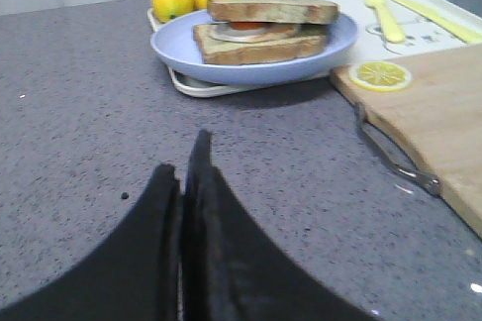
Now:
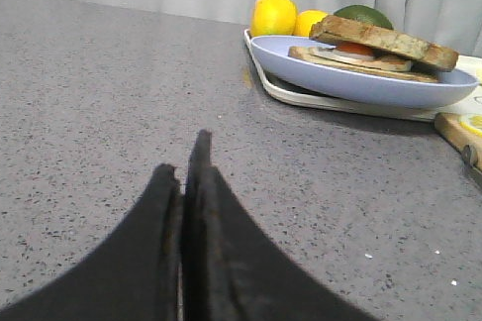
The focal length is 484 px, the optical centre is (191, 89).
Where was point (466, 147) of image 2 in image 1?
[356, 104]
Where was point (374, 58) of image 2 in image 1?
[265, 30]
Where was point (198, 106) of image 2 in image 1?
[119, 131]
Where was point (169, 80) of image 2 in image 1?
[87, 105]
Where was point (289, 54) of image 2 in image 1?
[193, 40]
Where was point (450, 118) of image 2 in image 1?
[341, 73]
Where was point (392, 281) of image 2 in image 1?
hidden
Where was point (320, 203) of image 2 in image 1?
hidden
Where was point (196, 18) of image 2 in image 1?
[100, 2]
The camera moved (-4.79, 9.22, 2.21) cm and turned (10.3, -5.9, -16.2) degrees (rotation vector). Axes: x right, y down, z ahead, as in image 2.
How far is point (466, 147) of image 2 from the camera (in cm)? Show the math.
Same point in image 1: (356, 104)
Lens distortion: small
Corrected for the turn = (356, 104) rotated by (-10.3, 5.9, 16.2) degrees = (395, 251)
Disparity in y = 251 - 147 = 104 px
Pixels from centre = 251 - 89 = 162 px
Depth = (focal length * move down - pixels from centre * move ahead) / disparity = (484 * 9.22 - 162 * 2.21) / 104 = (4462.48 - 358.02) / 104 = 4104.46 / 104 = 39.5 cm
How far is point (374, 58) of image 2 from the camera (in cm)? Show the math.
Same point in image 1: (265, 30)
Lens distortion: small
Corrected for the turn = (265, 30) rotated by (-10.3, 5.9, 16.2) degrees = (318, 147)
Disparity in y = 147 - 58 = 89 px
Pixels from centre = 147 - 89 = 58 px
Depth = (focal length * move down - pixels from centre * move ahead) / disparity = (484 * 9.22 - 58 * 2.21) / 89 = (4462.48 - 128.18) / 89 = 4334.3 / 89 = 48.7 cm
